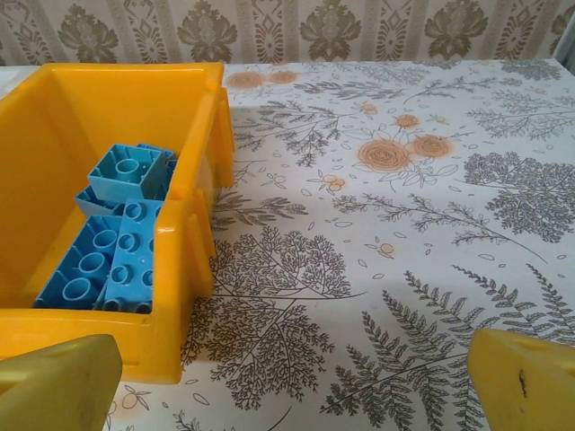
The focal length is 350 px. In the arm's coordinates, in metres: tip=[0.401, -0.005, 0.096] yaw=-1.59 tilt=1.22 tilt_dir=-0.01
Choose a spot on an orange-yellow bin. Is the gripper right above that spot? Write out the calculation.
Orange-yellow bin: pixel (65, 116)
Where the gripper would land: (300, 429)
Error right in the image ~ -0.152 m
Error up in the image ~ 0.174 m
Image right, in the arm's axes = (cos(yaw), sin(yaw)) = (cos(-1.59), sin(-1.59)) = (-0.019, -1.000)
Image up, in the arm's axes = (-sin(yaw), cos(yaw)) = (1.000, -0.019)
Move = error right * image right + error up * image up = -0.152 * (-0.019, -1.000) + 0.174 * (1.000, -0.019) = (0.177, 0.149) m
New position = tip + move = (0.401, -0.005) + (0.177, 0.149) = (0.578, 0.144) m
Length of the move = sqrt(0.177**2 + 0.149**2) = 0.231 m
Lined up (within 0.02 m)? 0.231 >= 0.02, so no
